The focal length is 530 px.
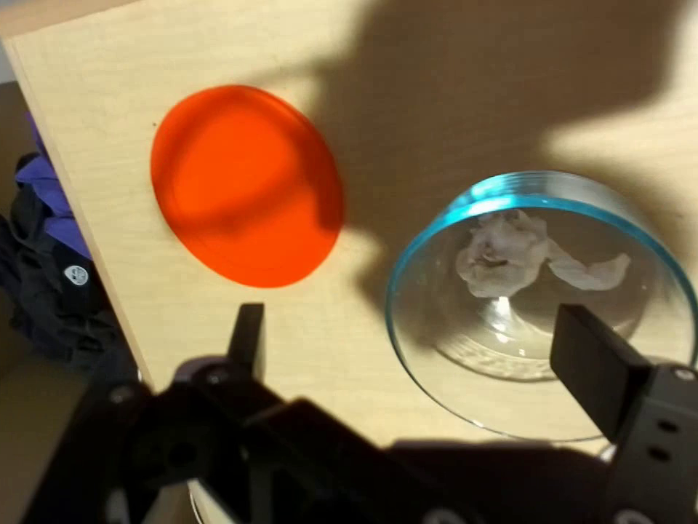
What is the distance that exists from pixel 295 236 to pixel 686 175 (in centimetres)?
23.6

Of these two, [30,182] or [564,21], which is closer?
[564,21]

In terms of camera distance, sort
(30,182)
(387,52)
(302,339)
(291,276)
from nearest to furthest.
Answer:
(387,52)
(291,276)
(302,339)
(30,182)

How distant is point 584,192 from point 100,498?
0.252 m

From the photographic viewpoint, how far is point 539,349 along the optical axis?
0.374 meters

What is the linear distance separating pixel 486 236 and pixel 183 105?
0.223m

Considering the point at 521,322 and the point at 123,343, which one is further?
the point at 123,343

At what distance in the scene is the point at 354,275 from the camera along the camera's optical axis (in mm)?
393

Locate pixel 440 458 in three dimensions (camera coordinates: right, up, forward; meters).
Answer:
(0.016, -0.034, 0.094)

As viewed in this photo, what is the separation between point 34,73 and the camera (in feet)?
1.328

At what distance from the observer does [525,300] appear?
358 millimetres

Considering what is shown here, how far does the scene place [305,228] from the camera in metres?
0.382

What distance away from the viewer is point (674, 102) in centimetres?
27.9

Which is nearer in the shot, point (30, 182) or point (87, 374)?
point (30, 182)

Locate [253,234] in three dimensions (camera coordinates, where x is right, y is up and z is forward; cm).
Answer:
(-7.3, 2.1, 40.2)

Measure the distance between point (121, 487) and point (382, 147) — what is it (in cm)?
28.5

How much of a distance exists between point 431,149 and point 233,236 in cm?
16.7

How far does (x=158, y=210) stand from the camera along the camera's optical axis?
1.403 ft

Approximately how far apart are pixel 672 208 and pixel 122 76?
1.193ft

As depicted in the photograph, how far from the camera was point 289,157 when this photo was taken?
0.358 metres

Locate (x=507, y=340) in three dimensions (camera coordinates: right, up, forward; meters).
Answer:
(0.109, -0.054, 0.378)

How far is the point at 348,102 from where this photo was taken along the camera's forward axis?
13.08 inches

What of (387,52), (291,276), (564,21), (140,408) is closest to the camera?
(140,408)
